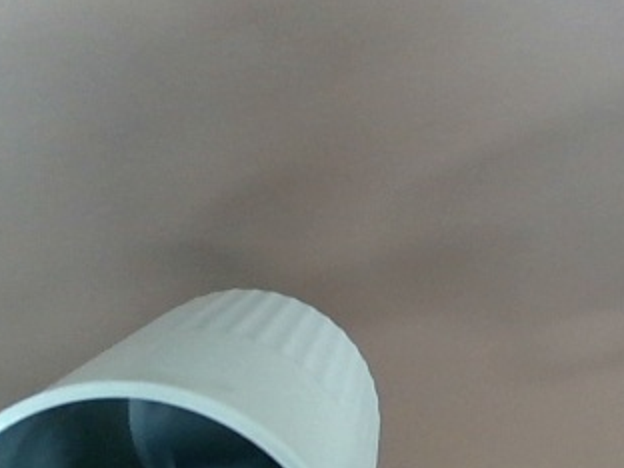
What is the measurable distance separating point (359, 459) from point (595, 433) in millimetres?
206

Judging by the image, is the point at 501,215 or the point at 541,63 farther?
the point at 501,215

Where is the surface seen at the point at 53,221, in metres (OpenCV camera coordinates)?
(-0.106, -0.005, 0.334)

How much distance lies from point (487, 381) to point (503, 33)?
148 millimetres

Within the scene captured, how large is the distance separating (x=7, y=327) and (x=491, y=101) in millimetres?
231

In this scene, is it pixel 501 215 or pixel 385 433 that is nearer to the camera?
pixel 501 215

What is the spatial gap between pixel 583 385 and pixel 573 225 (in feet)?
0.25

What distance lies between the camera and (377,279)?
321 millimetres

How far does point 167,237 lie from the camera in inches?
12.96

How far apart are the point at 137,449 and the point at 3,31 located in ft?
0.56

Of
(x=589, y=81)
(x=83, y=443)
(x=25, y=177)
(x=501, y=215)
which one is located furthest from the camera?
(x=25, y=177)

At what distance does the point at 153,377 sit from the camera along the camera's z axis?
0.466 ft

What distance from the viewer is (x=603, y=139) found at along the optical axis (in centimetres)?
28.5

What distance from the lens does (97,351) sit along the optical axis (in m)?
0.35

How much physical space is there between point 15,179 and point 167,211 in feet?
0.21

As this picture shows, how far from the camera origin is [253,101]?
0.30 m

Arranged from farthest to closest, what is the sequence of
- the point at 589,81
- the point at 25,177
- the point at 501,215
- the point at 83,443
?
the point at 25,177 > the point at 501,215 > the point at 589,81 > the point at 83,443

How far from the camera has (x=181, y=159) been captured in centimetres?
31.6

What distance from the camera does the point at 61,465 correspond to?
0.649 feet

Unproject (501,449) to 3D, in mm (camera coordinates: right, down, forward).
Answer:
(86, 98, 343)

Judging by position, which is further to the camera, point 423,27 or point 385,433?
point 385,433

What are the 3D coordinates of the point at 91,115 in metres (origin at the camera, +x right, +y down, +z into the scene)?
(-0.085, -0.046, 0.315)

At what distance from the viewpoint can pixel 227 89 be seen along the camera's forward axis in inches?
11.90
